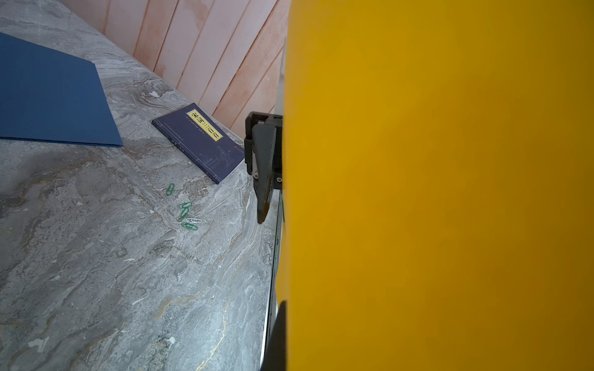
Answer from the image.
(1) Order point (94,177) and point (141,331) by distance to the camera: which is closest?
Solution: point (141,331)
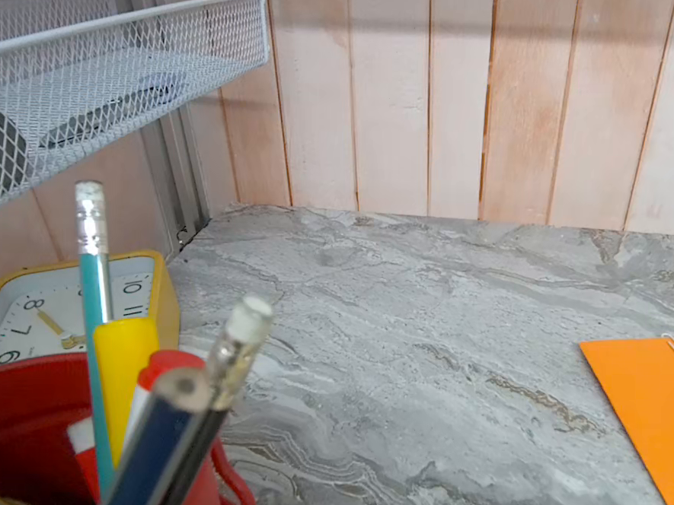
(2) Order point (565,150) and point (241,119) by distance to the camera: which is closest?
Solution: point (565,150)
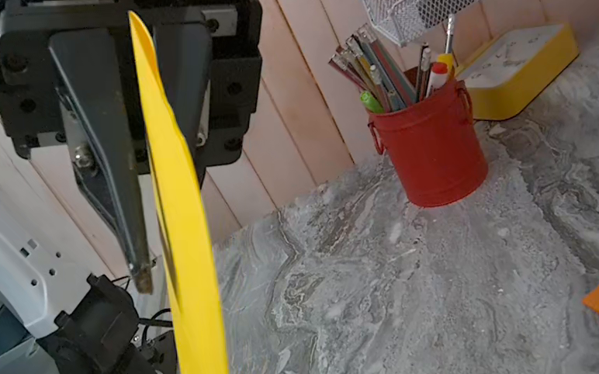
(3) Order point (579,320) and point (541,220) by distance to the camera: which is closest?
Solution: point (579,320)
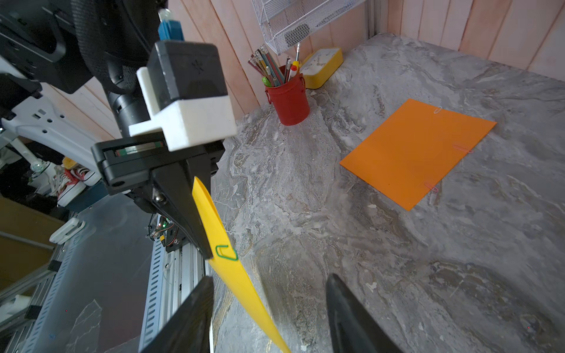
(4) Order point (178,263) and point (212,166) by distance to the camera: which is closest?
Solution: point (212,166)
